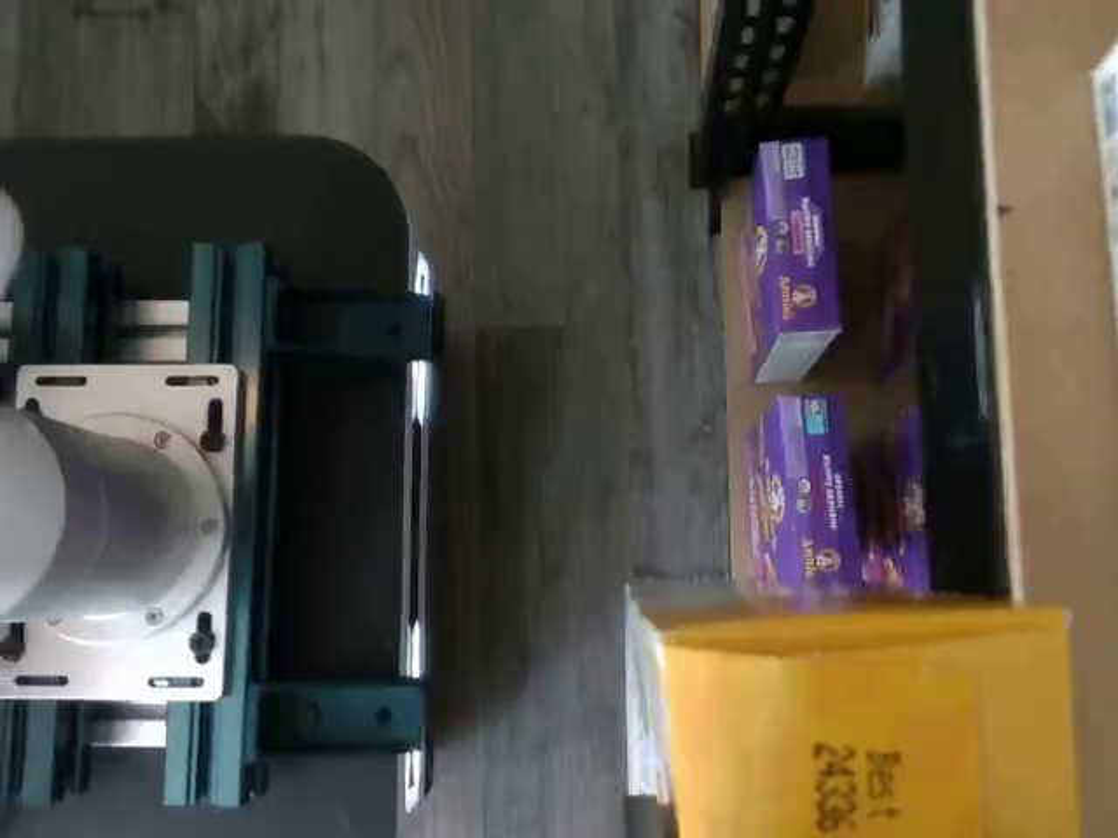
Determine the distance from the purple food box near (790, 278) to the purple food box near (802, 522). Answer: 17.1 centimetres
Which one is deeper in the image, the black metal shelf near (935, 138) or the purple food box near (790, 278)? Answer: The purple food box
